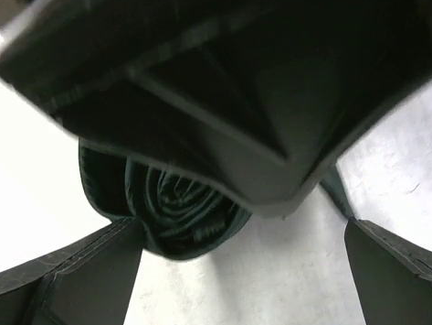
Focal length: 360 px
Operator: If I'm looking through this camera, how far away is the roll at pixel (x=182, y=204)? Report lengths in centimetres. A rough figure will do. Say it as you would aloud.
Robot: sixteen centimetres
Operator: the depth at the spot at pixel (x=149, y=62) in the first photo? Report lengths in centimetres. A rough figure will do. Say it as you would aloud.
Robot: five centimetres
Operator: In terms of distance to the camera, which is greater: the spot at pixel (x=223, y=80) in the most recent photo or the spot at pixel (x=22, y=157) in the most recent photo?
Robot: the spot at pixel (x=22, y=157) in the most recent photo
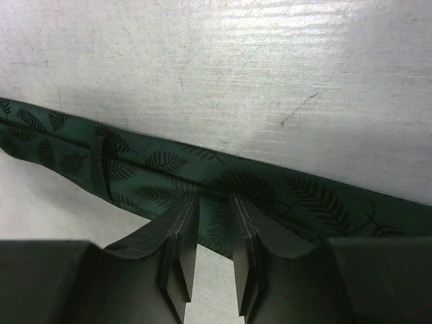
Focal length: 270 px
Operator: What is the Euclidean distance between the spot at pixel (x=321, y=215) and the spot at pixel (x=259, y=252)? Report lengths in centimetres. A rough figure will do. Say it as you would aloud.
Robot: seven centimetres
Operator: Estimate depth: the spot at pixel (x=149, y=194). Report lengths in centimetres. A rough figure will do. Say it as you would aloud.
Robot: seventeen centimetres
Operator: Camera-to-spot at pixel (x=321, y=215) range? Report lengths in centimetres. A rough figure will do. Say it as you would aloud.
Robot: thirteen centimetres
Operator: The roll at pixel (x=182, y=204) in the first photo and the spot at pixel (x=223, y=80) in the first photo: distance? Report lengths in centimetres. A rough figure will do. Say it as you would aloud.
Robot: ten centimetres
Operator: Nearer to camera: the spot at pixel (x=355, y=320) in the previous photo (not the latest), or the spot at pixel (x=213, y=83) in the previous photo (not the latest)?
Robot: the spot at pixel (x=213, y=83) in the previous photo (not the latest)
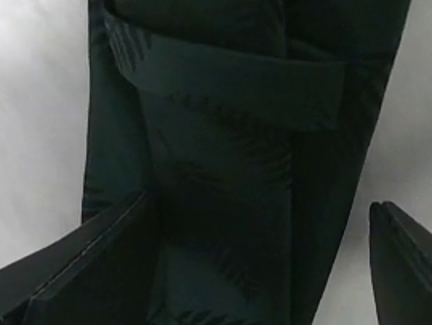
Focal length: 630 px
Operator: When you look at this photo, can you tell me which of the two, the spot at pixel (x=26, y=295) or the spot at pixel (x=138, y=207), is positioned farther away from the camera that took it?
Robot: the spot at pixel (x=138, y=207)
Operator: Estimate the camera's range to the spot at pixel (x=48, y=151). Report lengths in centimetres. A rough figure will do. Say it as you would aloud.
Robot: fifteen centimetres
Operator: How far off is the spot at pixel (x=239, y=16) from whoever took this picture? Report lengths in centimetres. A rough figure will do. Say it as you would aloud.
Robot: twelve centimetres
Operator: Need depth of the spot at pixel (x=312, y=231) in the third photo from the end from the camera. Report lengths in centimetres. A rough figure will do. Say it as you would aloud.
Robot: nineteen centimetres
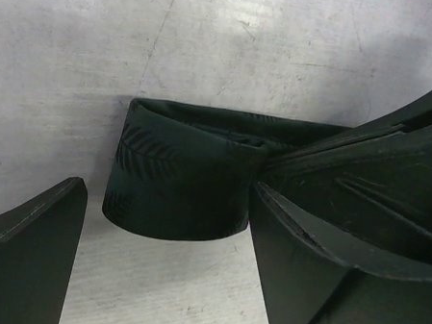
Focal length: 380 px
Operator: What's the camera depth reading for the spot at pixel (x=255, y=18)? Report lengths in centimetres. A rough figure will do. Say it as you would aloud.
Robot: sixteen centimetres
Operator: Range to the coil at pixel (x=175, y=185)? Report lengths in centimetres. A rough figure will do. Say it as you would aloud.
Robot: fourteen centimetres
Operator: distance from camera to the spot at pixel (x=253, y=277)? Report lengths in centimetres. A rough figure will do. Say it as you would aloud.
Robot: twenty-two centimetres
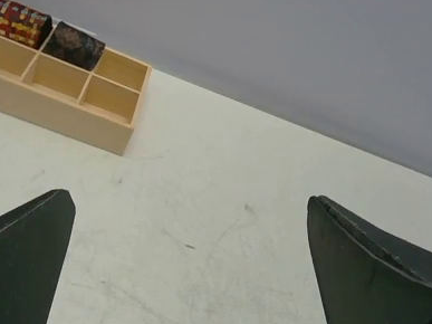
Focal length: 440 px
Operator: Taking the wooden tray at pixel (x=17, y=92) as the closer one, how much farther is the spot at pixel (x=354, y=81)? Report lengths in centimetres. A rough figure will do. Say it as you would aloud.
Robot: thirty-one centimetres
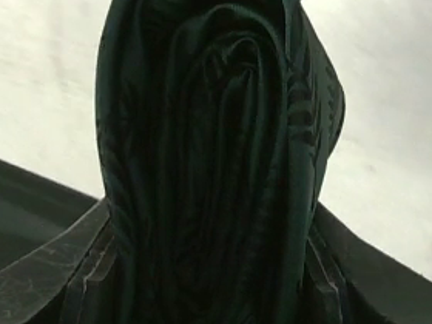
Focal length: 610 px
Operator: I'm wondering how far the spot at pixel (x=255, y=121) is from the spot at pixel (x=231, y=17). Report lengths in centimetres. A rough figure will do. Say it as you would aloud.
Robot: two centimetres
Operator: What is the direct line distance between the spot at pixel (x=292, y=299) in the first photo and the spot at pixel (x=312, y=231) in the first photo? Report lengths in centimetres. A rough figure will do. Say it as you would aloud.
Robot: four centimetres
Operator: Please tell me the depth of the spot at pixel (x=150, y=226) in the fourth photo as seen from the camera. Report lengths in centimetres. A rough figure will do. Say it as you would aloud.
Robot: fourteen centimetres
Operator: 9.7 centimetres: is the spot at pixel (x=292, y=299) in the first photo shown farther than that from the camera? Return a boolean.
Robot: true
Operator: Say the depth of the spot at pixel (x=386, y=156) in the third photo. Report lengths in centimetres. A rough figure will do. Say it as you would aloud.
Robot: fifteen centimetres
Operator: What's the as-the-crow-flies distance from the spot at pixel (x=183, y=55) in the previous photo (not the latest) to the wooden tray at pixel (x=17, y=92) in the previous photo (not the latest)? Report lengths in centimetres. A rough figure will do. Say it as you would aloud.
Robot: thirty-six centimetres
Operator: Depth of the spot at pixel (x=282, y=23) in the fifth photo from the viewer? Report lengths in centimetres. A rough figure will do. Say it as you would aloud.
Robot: seventy-seven centimetres
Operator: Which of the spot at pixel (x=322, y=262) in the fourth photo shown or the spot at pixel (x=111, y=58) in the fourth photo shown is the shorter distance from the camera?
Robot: the spot at pixel (x=322, y=262) in the fourth photo shown
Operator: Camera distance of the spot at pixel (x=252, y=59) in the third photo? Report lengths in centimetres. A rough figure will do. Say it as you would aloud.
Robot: twelve centimetres
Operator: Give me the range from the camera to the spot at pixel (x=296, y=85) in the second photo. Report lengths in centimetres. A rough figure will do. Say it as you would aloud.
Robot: eleven centimetres
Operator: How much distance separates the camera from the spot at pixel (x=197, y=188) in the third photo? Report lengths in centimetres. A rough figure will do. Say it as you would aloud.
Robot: fourteen centimetres
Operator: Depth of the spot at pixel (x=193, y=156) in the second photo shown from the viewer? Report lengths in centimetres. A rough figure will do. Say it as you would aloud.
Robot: fifteen centimetres
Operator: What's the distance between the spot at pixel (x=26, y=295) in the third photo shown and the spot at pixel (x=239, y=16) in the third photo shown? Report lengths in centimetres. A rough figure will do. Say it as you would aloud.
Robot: six centimetres
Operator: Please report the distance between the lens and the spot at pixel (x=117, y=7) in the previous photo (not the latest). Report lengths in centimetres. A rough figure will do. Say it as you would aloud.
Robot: seventy-six centimetres
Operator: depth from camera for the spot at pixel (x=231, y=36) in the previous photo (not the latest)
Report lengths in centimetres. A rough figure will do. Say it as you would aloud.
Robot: seventy-nine centimetres
